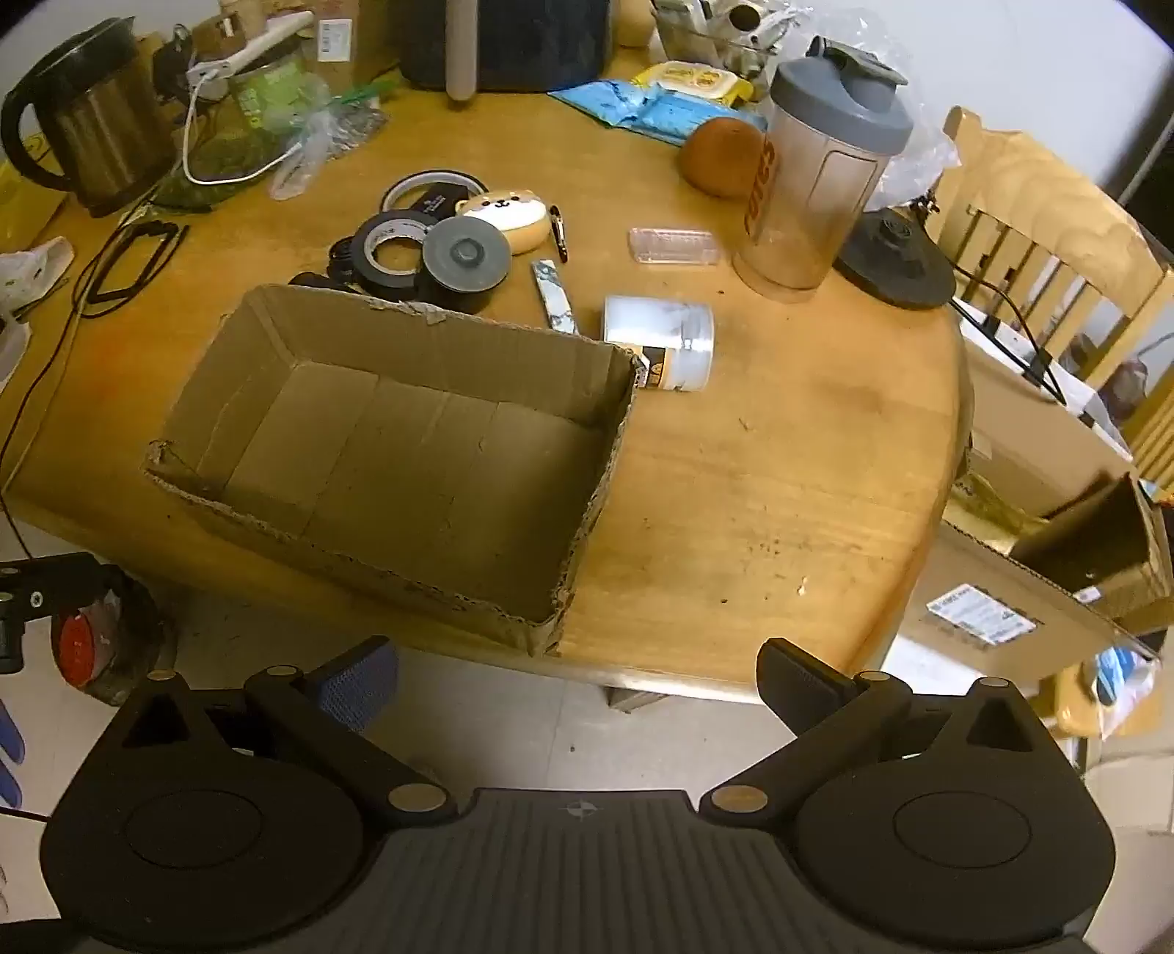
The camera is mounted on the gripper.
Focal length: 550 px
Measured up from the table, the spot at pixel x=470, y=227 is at 2 inches.
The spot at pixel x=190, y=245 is 0 inches above the table.
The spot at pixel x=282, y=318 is 2 inches above the table.
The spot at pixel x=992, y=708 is 8 inches above the table.
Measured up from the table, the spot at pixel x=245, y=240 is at 0 inches.
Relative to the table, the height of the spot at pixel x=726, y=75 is 2 inches.
